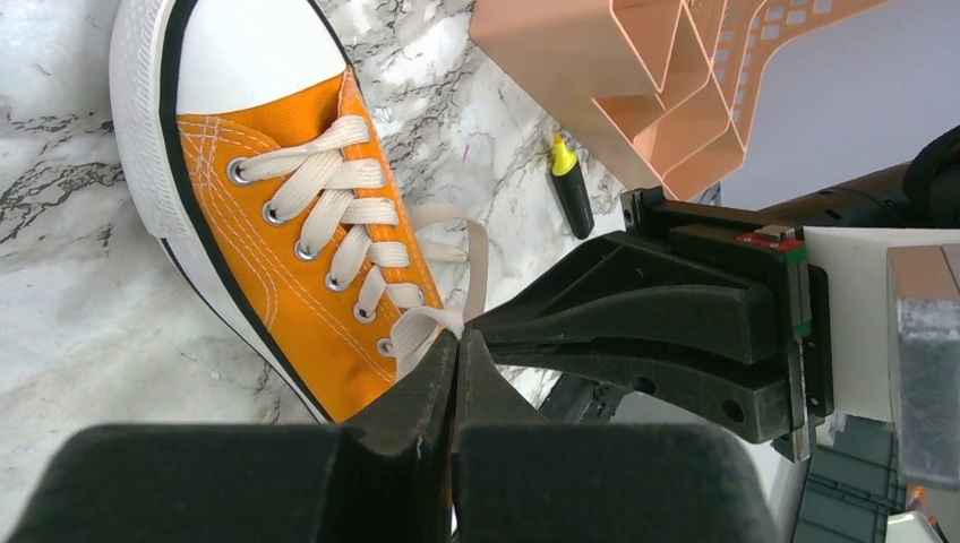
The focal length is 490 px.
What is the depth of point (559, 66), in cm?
29.1
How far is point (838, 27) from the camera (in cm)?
53.8
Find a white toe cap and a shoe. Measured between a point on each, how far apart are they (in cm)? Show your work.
White toe cap: pixel (262, 51), depth ≈ 15.1 cm
Shoe: pixel (265, 191), depth ≈ 16.4 cm
Gap across the image ≈ 4.2 cm
Depth gap = 16.4 - 15.1 = 1.3 cm
Distance = sqrt(gap across the image^2 + depth gap^2) = sqrt(4.2^2 + 1.3^2) = 4.4 cm
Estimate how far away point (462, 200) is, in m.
0.303
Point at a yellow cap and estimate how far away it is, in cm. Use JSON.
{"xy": [565, 157], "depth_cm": 36.4}
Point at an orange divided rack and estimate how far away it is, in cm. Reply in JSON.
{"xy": [641, 68], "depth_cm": 27.0}
